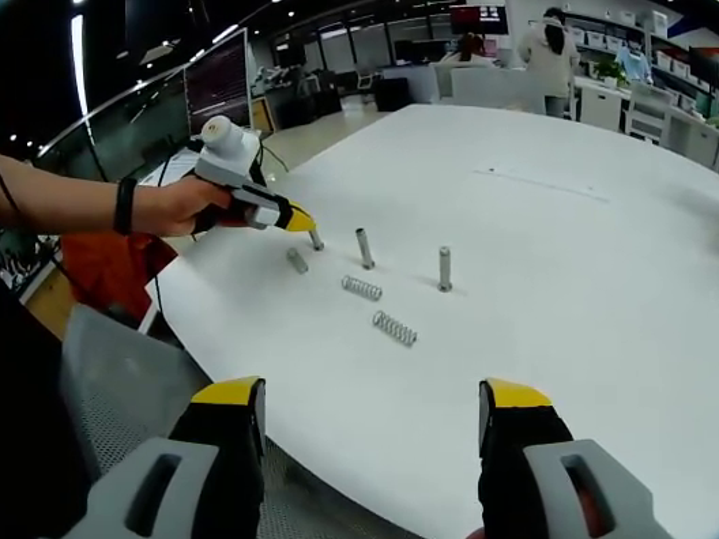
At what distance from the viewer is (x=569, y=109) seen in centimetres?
172.9

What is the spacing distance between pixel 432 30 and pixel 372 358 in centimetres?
558.1

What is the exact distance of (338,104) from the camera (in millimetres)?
4662

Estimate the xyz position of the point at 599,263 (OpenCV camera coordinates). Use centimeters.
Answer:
(32.5, -0.5, 29.1)

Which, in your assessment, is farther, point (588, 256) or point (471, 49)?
point (471, 49)

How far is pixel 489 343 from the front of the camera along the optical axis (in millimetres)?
262

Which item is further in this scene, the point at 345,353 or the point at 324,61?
the point at 324,61

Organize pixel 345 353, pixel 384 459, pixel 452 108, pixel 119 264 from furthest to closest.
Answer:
pixel 452 108
pixel 119 264
pixel 345 353
pixel 384 459

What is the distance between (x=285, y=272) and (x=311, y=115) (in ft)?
16.471

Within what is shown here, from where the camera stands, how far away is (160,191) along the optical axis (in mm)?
261

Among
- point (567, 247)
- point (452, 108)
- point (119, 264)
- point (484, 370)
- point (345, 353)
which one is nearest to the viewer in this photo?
point (484, 370)

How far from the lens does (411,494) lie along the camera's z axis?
6.90 inches

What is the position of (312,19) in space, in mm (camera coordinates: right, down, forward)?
(-967, -4911, 4039)

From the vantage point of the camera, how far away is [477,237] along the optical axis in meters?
0.382

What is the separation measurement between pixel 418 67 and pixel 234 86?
14.266 feet

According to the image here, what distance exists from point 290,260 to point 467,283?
0.842ft

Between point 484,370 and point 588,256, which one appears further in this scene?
point 588,256

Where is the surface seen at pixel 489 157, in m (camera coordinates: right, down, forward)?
(0.296, -0.254, 0.573)

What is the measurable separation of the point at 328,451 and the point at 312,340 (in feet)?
0.417

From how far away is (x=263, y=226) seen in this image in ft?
1.150

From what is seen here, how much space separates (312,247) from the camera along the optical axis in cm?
44.5

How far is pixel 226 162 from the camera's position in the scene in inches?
11.15

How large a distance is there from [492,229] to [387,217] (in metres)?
0.169
